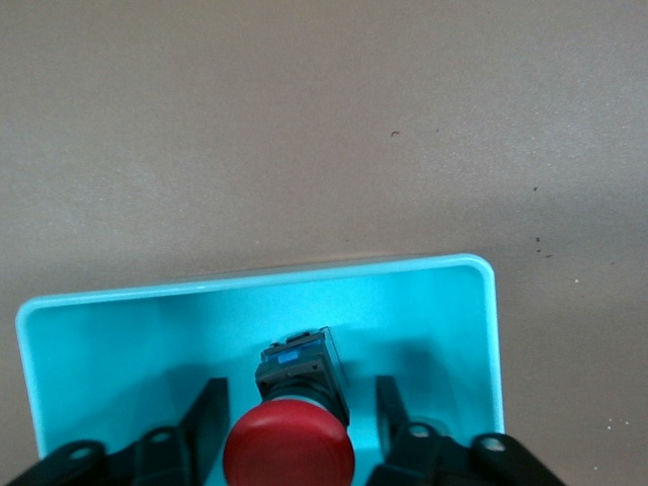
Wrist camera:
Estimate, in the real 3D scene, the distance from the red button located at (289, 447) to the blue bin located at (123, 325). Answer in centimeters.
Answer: 8.7 cm
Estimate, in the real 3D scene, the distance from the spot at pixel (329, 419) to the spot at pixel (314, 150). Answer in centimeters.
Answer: 11.5 cm
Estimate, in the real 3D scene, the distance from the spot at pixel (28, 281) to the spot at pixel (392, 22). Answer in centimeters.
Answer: 20.9 cm
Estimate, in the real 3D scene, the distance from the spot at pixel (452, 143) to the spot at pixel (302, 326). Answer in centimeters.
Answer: 10.8 cm
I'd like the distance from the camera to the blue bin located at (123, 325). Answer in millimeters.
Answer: 154 mm
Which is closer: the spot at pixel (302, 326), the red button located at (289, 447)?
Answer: the red button located at (289, 447)
